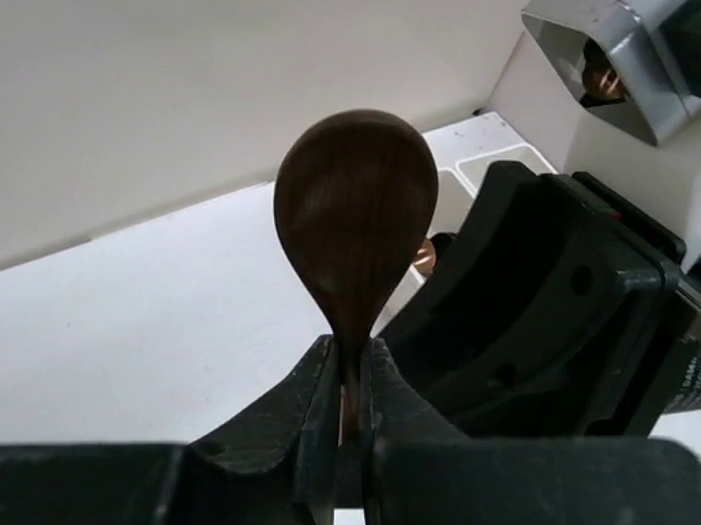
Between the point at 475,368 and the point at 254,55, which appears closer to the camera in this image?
the point at 475,368

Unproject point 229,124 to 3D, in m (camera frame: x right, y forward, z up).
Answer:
(-0.132, 0.599, 0.151)

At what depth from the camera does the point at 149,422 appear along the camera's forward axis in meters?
0.499

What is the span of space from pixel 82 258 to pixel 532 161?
22.43 inches

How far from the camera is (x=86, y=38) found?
0.433 meters

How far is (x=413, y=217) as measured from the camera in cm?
10.9

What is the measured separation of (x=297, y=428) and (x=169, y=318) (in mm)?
519

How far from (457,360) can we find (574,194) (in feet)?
0.222

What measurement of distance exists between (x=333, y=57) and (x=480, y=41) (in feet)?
0.890

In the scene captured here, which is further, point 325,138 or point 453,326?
point 453,326

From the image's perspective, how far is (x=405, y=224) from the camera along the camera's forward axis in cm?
11.0

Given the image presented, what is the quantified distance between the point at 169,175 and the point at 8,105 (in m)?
0.184

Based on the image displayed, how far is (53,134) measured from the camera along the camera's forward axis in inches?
18.87

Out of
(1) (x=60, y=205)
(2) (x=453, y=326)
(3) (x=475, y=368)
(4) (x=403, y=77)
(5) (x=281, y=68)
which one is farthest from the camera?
(4) (x=403, y=77)

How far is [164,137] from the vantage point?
55.8cm

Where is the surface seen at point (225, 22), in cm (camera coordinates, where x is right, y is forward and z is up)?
(-11.3, 49.6, 21.7)

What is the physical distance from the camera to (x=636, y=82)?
0.431ft

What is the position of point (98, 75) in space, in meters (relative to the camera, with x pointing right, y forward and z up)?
(-0.211, 0.462, 0.157)

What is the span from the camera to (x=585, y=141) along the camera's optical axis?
0.567 feet

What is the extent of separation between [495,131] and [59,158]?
0.650 m

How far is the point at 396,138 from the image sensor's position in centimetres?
10.2

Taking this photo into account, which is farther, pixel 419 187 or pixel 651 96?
pixel 651 96

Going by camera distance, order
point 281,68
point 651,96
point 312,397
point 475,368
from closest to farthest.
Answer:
point 312,397
point 651,96
point 475,368
point 281,68
